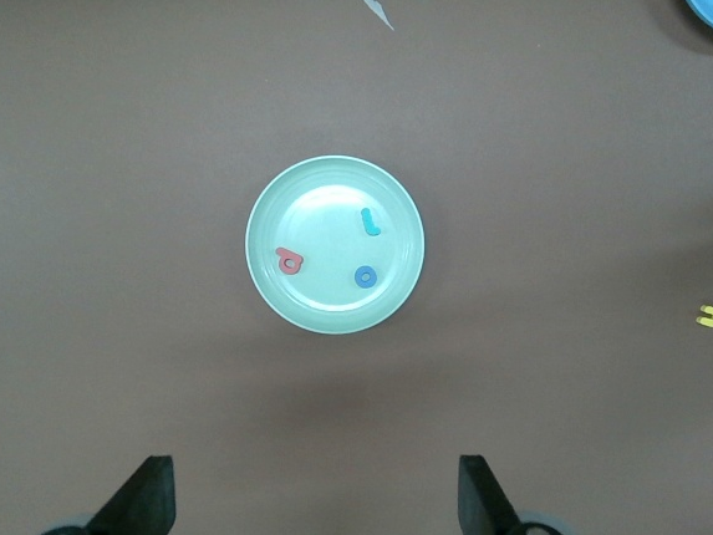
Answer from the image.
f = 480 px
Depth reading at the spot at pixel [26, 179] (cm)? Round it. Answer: 54 cm
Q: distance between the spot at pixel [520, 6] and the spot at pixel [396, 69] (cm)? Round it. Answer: 15 cm
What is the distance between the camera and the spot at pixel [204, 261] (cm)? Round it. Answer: 55 cm
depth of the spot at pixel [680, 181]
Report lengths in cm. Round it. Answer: 56 cm
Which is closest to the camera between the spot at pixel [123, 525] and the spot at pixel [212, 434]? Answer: the spot at pixel [123, 525]
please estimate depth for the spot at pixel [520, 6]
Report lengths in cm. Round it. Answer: 53 cm
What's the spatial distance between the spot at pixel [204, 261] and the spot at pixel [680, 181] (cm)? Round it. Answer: 55 cm
